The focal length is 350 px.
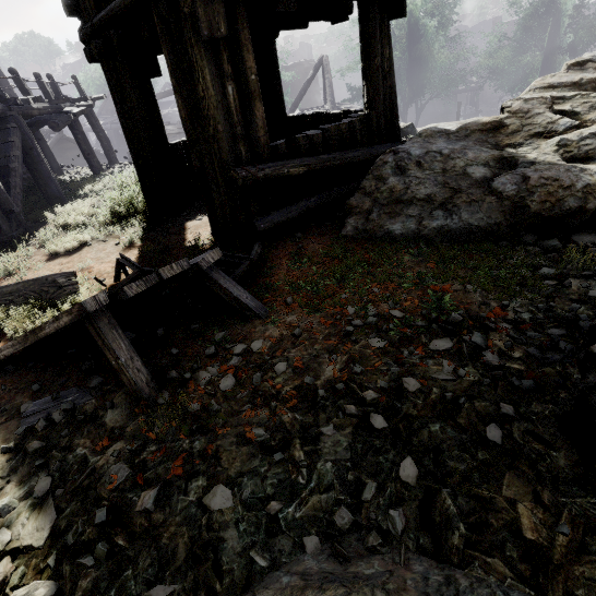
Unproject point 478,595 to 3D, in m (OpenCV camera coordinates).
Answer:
(0.80, 1.32, 1.52)

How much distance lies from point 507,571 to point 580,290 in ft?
7.80

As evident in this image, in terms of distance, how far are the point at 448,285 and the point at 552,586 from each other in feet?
7.43

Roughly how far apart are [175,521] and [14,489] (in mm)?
1291

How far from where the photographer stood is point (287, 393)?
2.47 metres

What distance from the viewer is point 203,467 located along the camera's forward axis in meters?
2.14

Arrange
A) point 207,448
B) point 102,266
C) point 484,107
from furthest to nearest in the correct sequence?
point 484,107, point 102,266, point 207,448

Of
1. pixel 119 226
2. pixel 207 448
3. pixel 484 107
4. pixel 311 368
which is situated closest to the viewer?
pixel 207 448

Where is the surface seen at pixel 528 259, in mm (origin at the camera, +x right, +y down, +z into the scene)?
(2261, -370, 3530)

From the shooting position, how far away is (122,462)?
225cm

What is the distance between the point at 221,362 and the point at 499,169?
3.89 meters

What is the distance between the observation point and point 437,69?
3312 centimetres

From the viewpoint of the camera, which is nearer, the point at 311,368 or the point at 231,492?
the point at 231,492

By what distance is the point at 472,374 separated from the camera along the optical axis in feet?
7.83

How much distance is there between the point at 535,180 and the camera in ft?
12.5

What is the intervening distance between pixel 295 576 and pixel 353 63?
1466 inches

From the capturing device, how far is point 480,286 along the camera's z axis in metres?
3.21

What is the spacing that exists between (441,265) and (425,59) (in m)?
33.1

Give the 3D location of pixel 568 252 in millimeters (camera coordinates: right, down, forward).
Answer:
(2631, -432, 3526)

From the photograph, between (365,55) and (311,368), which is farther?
(365,55)

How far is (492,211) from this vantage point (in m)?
3.97

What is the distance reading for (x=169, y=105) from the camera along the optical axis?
5386 cm
